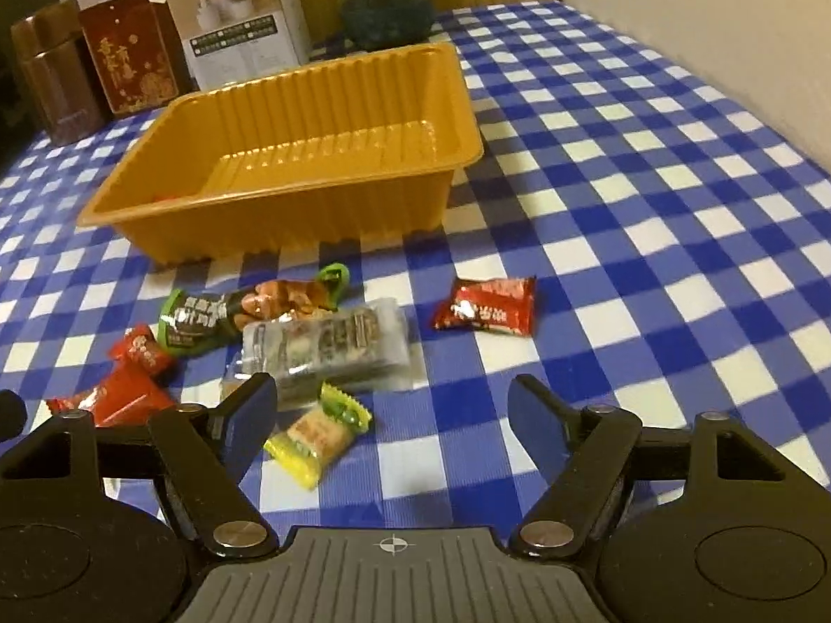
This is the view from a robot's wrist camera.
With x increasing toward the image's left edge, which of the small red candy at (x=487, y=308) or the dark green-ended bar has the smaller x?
the small red candy
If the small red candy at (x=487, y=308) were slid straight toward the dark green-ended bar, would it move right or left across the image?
left
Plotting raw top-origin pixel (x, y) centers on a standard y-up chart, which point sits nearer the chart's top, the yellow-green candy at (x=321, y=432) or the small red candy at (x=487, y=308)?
the yellow-green candy
